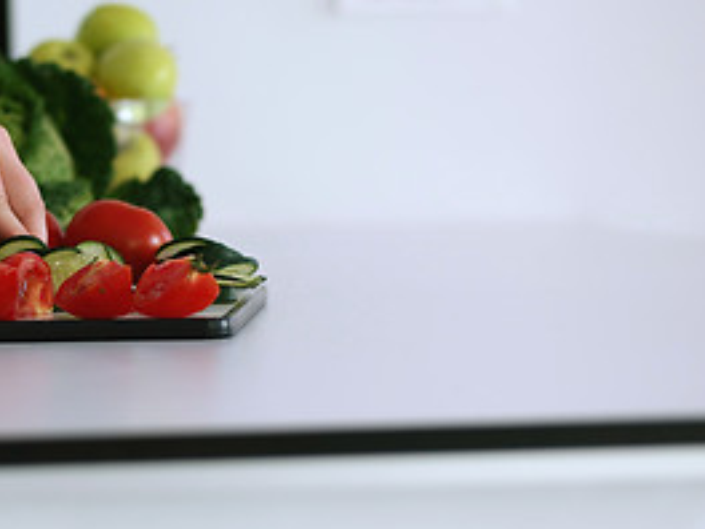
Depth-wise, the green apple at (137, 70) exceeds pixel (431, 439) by 1089 mm.
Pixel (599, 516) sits 1067 mm from the camera.
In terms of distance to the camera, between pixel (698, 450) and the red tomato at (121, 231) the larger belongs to the red tomato at (121, 231).
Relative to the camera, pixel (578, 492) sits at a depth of 1062 mm.
